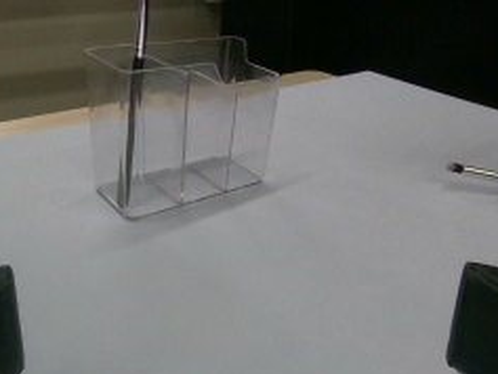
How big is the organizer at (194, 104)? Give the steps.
Physical span ≈ 13.1 cm
Opposite edges: (91, 134), (271, 121)
Apparent span = sqrt((271 - 91)^2 + (134 - 121)^2) = 180 px
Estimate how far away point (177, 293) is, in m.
0.258
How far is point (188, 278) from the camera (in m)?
0.269
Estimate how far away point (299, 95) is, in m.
0.572
